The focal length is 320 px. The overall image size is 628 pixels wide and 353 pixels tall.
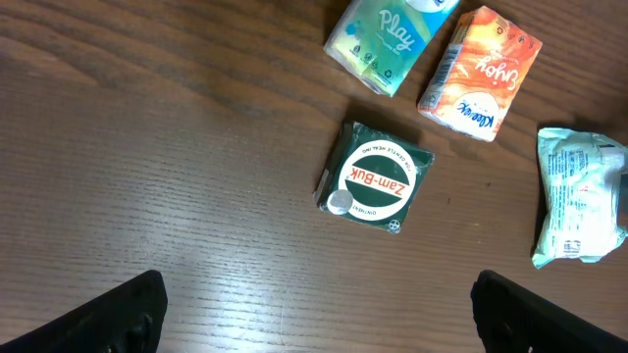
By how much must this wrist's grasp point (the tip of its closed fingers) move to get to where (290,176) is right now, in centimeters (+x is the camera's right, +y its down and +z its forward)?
(-1.7, -3.4, 12.8)

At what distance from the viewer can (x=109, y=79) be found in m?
0.18

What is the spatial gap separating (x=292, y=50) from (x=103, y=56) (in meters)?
0.11

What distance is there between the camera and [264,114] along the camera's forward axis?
0.685ft

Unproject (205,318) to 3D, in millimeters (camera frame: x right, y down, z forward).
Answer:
(-81, 104, 233)

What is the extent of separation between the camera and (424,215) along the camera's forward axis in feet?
0.84

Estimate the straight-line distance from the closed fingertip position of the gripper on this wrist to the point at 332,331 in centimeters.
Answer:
19.2

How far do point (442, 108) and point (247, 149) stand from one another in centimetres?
13.0

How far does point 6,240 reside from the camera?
0.19 metres

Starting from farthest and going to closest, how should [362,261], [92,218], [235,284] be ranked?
[362,261] → [235,284] → [92,218]

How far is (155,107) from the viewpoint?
193 mm

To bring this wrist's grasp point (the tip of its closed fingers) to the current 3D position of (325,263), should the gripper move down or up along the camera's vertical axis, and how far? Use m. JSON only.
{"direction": "down", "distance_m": 0.032}

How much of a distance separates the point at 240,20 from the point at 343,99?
0.267ft

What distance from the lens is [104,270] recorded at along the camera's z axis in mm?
208

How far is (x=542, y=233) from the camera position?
0.28 m

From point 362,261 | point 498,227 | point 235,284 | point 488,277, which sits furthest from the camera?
point 498,227

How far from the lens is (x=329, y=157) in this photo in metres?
0.23

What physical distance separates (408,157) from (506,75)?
83mm

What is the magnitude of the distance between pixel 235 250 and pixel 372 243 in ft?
0.34

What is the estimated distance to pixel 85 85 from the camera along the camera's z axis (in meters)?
0.18

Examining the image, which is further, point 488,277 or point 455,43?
point 455,43

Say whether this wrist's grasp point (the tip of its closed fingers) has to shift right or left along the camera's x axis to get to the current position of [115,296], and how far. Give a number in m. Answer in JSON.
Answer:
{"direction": "left", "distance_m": 0.048}

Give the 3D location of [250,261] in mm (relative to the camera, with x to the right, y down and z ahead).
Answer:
(-47, 61, 231)

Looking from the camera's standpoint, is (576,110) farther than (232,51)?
Yes

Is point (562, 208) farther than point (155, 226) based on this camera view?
Yes

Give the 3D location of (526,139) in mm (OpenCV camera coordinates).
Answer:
(174, -31, 262)

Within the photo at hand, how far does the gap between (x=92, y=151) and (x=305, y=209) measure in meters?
0.14
